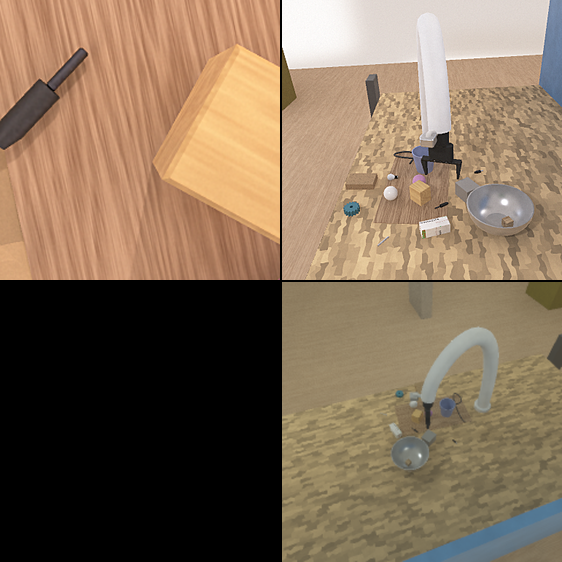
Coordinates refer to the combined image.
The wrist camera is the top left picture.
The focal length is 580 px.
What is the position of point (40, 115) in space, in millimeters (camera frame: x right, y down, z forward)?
(-34, -8, 197)

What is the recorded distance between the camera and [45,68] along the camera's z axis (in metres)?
0.203

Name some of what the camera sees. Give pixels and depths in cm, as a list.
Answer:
- plug (33, 104): 19.4 cm

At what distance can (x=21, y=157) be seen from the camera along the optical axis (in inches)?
8.06

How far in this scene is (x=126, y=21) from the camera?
20.3cm

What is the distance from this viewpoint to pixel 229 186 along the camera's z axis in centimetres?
15.4

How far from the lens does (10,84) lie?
203 mm

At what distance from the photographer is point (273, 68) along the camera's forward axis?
0.153 metres

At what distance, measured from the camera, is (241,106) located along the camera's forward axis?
0.153 m

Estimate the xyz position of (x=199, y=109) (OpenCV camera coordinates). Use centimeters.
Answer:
(1.6, -0.8, 15.6)

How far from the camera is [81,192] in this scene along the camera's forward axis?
0.676 feet

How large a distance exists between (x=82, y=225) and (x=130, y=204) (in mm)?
19
